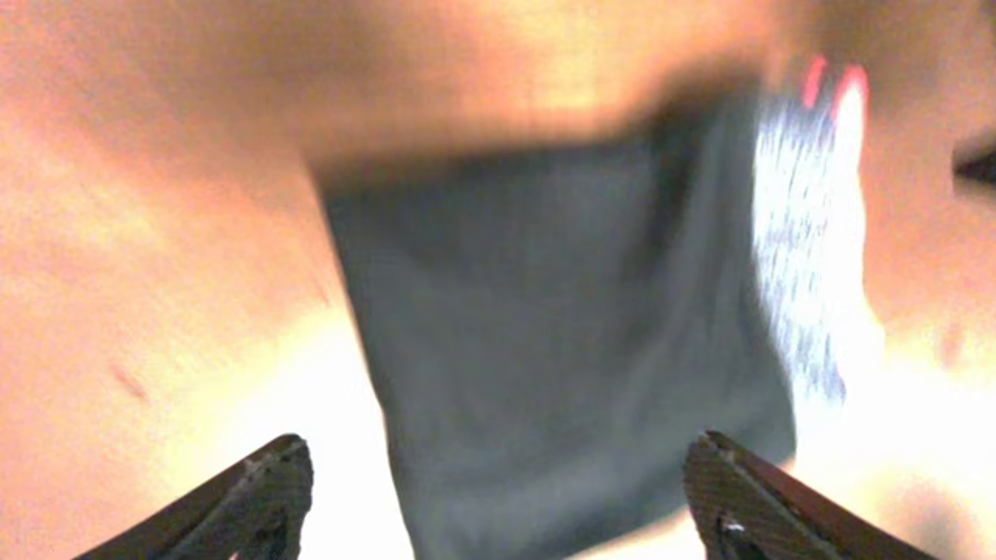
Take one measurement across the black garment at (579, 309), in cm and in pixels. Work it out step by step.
Actual size ≈ 20.6 cm
Opposite edges: (540, 149), (634, 528)
Size in the image = √((634 − 540)² + (528 − 149)²) = 390 px
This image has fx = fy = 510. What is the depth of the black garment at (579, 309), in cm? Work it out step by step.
Distance from the camera = focal length × actual size / size in the image = 510 × 20.6 / 390 = 26.9 cm
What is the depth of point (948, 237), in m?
0.338
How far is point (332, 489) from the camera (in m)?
0.225
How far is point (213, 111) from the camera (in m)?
0.209
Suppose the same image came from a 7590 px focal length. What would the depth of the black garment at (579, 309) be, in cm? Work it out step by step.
Distance from the camera = focal length × actual size / size in the image = 7590 × 20.6 / 390 = 400.9 cm
